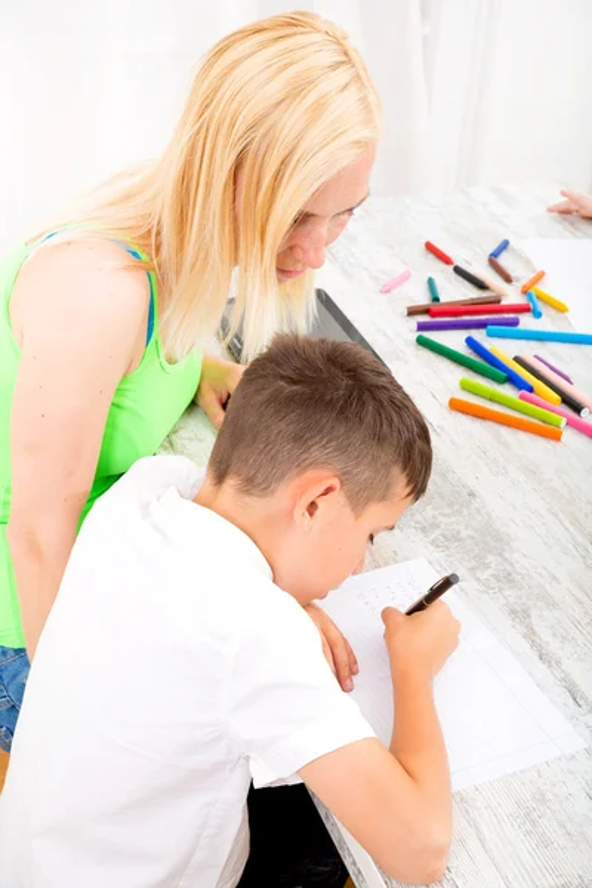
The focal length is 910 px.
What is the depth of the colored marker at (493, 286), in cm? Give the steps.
Edge pixels: (474, 275), (509, 293)
True size parallel to the image plane ≈ 6.0 cm
Apparent size = √((509 - 474)² + (293 - 275)²) = 39 px
Distance = focal length × true size / apparent size = 910 × 6.0 / 39 = 140.0 cm
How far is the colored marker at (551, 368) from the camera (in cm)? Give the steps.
Edge pixels: (533, 355), (573, 383)
True size parallel to the image plane ≈ 6.7 cm
Apparent size = √((573 - 533)² + (383 - 355)²) = 49 px
Distance = focal length × true size / apparent size = 910 × 6.7 / 49 = 124.4 cm
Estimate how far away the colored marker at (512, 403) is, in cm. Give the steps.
Edge pixels: (459, 381), (565, 424)
True size parallel to the image plane ≈ 14.9 cm
Apparent size = √((565 - 459)² + (424 - 381)²) = 114 px
Distance = focal length × true size / apparent size = 910 × 14.9 / 114 = 118.9 cm
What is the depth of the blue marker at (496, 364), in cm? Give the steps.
Edge pixels: (465, 338), (530, 391)
True size parallel to the image plane ≈ 11.5 cm
Apparent size = √((530 - 465)² + (391 - 338)²) = 84 px
Distance = focal length × true size / apparent size = 910 × 11.5 / 84 = 124.6 cm
